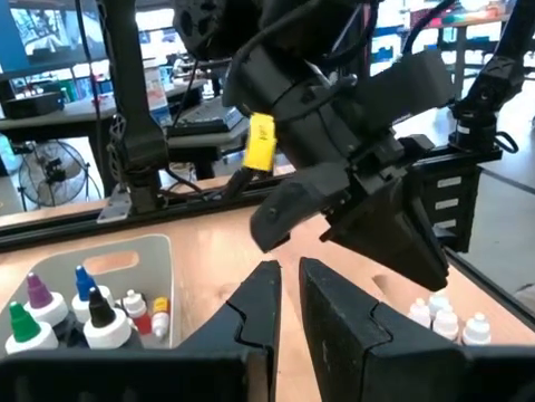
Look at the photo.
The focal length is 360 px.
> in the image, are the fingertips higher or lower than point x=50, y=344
higher
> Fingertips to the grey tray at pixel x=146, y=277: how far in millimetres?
approx. 307 mm
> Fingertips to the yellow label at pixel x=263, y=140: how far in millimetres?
approx. 127 mm
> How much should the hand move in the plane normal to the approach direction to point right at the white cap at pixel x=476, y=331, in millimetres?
right by 154 mm, down by 121 mm
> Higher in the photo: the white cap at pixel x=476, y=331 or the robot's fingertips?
the robot's fingertips
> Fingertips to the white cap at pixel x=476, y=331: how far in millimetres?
approx. 229 mm
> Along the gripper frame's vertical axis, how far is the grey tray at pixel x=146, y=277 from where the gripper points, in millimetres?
down by 149 mm
